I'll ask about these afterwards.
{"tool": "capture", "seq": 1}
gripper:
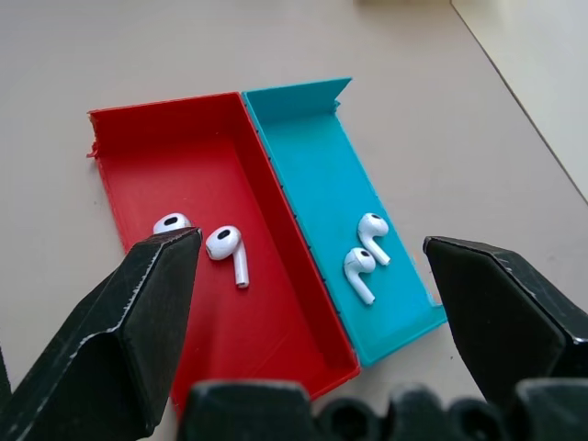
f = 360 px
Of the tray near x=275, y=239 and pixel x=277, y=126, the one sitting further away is pixel x=277, y=126.
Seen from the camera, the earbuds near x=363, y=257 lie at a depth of 18.8 centimeters.
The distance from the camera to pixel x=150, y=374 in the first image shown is 6.7 centimeters.
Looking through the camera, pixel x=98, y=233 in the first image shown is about 16.8 centimeters away.
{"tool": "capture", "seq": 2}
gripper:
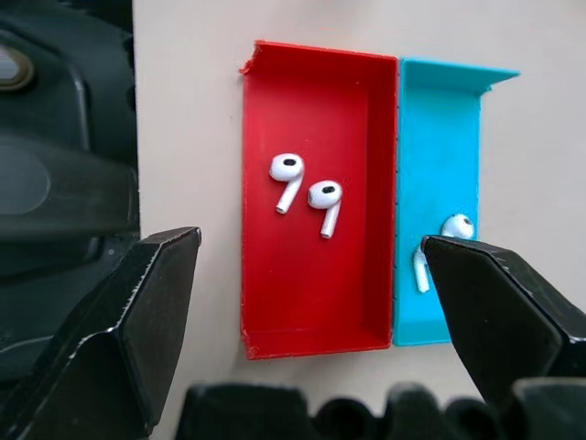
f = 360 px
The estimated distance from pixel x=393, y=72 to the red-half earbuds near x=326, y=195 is 6.9 centimeters.
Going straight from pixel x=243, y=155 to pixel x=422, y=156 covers 10.5 centimeters.
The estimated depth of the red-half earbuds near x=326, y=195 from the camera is 18.6 centimeters.
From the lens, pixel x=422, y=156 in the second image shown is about 21.2 centimeters away.
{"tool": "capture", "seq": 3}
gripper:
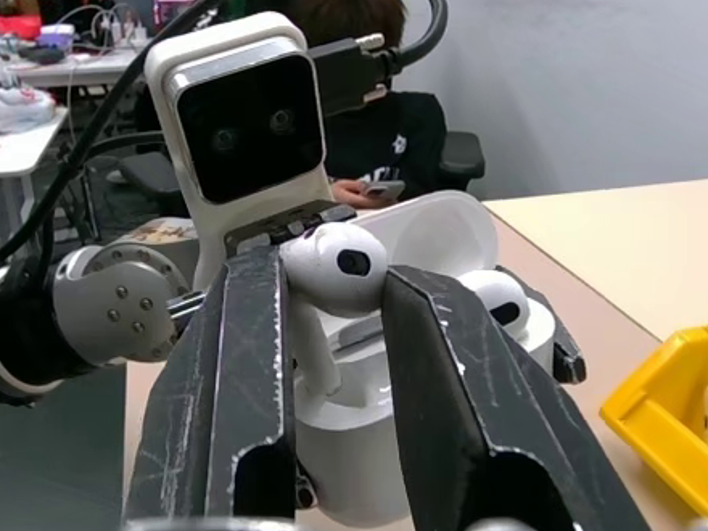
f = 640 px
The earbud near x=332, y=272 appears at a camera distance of 9.6 centimeters.
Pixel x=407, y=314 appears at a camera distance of 8.6 centimeters.
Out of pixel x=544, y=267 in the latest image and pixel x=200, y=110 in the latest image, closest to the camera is pixel x=200, y=110 in the latest image.
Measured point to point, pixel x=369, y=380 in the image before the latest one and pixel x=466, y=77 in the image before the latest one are 18.1 centimeters apart.
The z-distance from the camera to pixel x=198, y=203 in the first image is 18.5 centimeters.
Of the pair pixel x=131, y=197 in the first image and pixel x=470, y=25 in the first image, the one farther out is pixel x=470, y=25 in the first image.
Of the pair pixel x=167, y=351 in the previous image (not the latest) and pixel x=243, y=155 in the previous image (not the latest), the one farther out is pixel x=243, y=155 in the previous image (not the latest).
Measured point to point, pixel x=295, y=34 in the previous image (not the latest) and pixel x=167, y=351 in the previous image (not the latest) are 18.2 centimeters apart.
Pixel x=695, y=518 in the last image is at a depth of 34.1 centimeters.
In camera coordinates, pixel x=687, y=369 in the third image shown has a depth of 35.2 centimeters.
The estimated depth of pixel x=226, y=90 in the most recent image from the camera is 16.9 centimeters.
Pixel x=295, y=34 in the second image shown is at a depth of 19.9 centimeters.
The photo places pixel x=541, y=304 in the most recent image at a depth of 14.1 centimeters.
